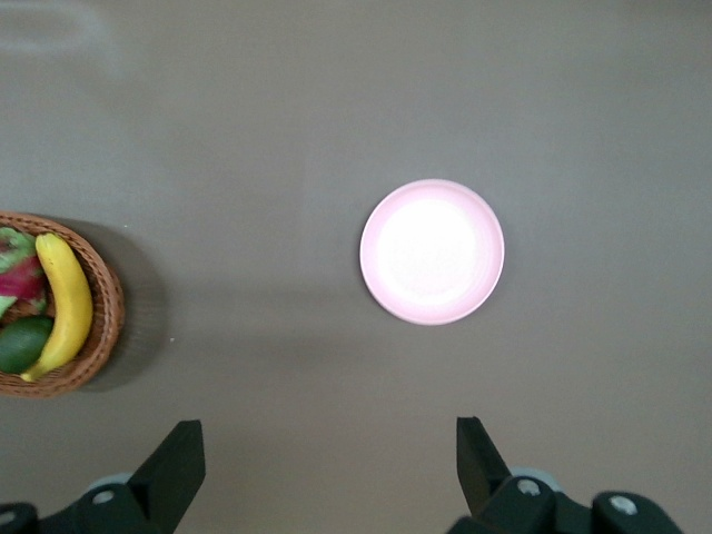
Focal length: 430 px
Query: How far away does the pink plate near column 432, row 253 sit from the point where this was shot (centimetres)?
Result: approximately 60.5 cm
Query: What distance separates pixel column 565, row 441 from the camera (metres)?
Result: approximately 0.627 m
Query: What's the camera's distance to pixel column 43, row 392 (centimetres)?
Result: approximately 57.9 cm
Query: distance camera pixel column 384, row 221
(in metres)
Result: approximately 0.600 m
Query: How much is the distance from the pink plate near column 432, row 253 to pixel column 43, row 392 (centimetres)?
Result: approximately 56.4 cm
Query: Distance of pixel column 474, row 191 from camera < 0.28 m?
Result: no
